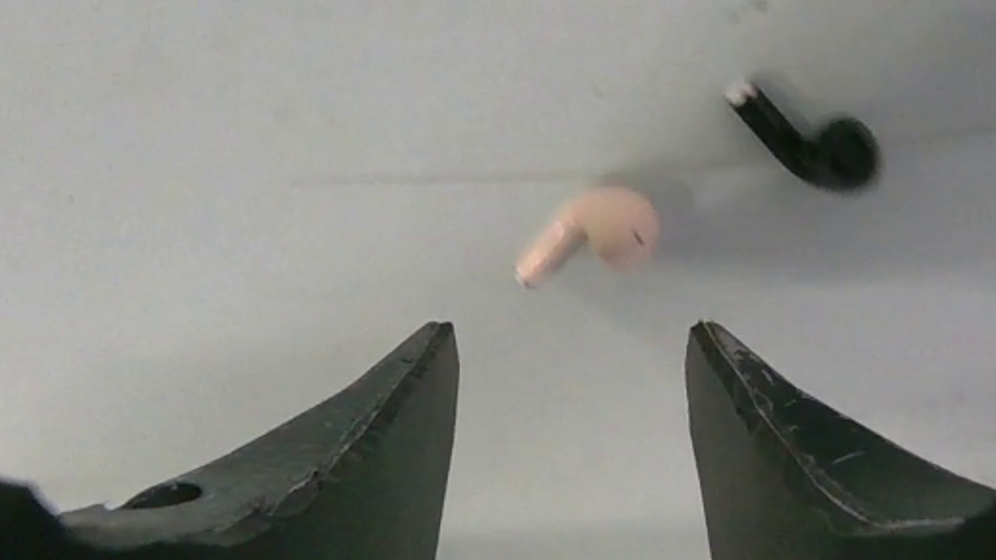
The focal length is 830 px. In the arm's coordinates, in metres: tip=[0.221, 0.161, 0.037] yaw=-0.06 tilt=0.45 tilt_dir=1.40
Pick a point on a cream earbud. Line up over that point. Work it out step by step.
Cream earbud: pixel (604, 220)
Where the gripper would land: (564, 268)
Offset right in the picture ≈ 0.008 m
Offset up in the picture ≈ 0.011 m
Picture right, in the arm's axes = (cos(yaw), sin(yaw)) = (cos(-0.06), sin(-0.06)) = (0.998, -0.060)
Picture up, in the arm's axes = (-sin(yaw), cos(yaw)) = (0.060, 0.998)
Move = offset right × picture right + offset up × picture up = 0.008 × (0.998, -0.060) + 0.011 × (0.060, 0.998) = (0.009, 0.010) m
Goal = tip + move = (0.221, 0.161) + (0.009, 0.010) = (0.230, 0.171) m
Distance to move = √(0.009² + 0.010²) = 0.013 m
Lined up before the move (within 0.02 m)? 0.013 < 0.02, so yes
